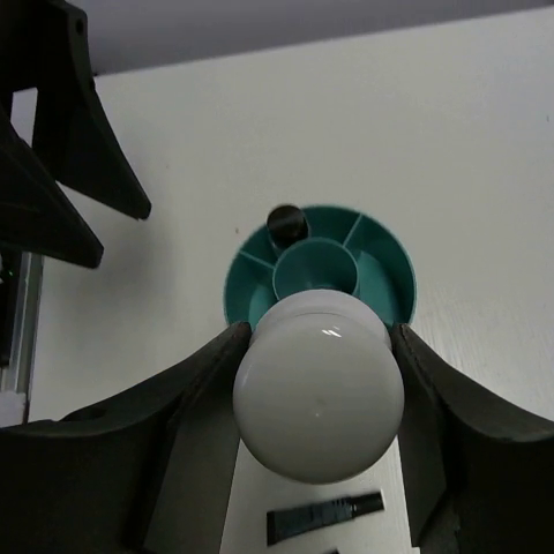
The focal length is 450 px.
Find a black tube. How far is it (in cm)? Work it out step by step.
Pixel: (291, 522)
Edges: (266, 529), (380, 494)
Span in pixels = sqrt((380 - 266)^2 + (529 - 494)^2) = 119 px
Actual span: about 9.8 cm
Distance from the camera = focal length * actual span / span in pixels = 450 * 9.8 / 119 = 37.1 cm
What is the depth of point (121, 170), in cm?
27.8
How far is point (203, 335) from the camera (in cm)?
43.7
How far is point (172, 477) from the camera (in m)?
0.076
